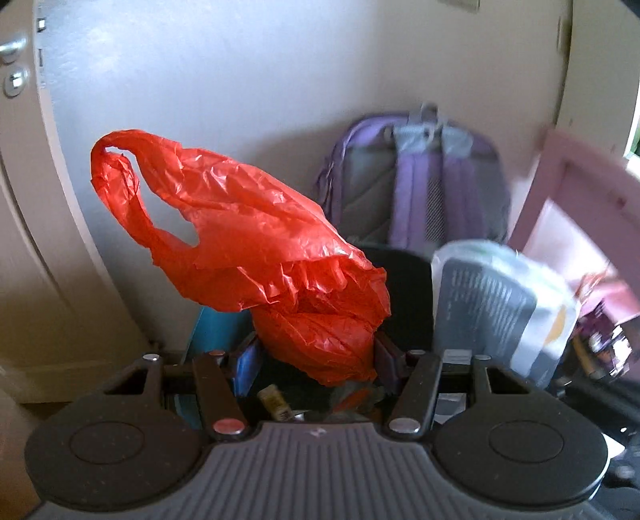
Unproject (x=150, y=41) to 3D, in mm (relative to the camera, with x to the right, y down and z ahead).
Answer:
(-265, -356, 319)

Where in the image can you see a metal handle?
(12, 48)

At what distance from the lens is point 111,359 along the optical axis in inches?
25.34

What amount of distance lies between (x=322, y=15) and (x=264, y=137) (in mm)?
226

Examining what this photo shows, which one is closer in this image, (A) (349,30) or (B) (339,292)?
(B) (339,292)

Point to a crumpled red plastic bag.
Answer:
(248,248)

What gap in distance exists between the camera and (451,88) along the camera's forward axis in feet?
1.36

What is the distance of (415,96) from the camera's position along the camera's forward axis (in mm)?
426

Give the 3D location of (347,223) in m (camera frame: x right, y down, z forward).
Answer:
(0.044, -0.063, 0.440)

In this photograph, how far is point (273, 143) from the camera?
471 millimetres

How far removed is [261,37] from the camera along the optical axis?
34.9 cm

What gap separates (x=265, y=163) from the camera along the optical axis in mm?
492

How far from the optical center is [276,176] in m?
0.51

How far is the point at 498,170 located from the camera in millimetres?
417

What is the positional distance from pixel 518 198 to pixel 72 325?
108.7cm

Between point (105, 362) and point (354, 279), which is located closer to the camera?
point (354, 279)

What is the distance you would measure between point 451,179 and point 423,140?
72mm

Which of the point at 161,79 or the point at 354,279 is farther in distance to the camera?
the point at 161,79

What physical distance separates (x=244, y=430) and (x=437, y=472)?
4.3 centimetres
